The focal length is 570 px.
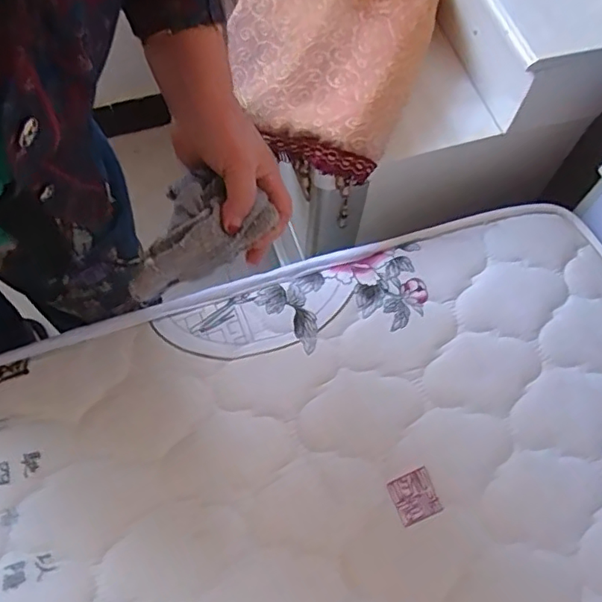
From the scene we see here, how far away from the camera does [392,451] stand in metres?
0.620

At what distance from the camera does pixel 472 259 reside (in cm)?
72.6

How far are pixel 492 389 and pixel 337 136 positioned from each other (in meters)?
0.337

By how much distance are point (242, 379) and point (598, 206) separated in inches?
19.97

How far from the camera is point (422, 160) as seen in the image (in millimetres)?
934

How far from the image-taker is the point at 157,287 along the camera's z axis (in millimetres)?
444

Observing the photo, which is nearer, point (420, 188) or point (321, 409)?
point (321, 409)

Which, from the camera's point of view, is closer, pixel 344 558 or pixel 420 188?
pixel 344 558

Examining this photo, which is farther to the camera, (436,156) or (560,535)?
(436,156)

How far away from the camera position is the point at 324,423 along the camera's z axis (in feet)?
2.068

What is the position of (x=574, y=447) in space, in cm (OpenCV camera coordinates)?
(29.5, 15.7, 62.4)

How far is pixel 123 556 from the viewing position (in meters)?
0.568

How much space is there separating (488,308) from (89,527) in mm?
504

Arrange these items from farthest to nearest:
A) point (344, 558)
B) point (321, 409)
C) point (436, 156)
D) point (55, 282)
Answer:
1. point (436, 156)
2. point (55, 282)
3. point (321, 409)
4. point (344, 558)

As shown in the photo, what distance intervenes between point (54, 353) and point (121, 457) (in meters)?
0.148

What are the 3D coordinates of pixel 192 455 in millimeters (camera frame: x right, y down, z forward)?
(-114, 162, 606)

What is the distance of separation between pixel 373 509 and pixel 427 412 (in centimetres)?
12.2

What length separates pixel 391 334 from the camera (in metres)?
0.678

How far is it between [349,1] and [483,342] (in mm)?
442

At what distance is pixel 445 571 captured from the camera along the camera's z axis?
572mm

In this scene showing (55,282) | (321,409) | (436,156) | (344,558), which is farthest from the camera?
(436,156)

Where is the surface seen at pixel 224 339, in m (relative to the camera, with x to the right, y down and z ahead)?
(-0.090, 0.045, 0.667)

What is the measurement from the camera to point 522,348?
0.678m
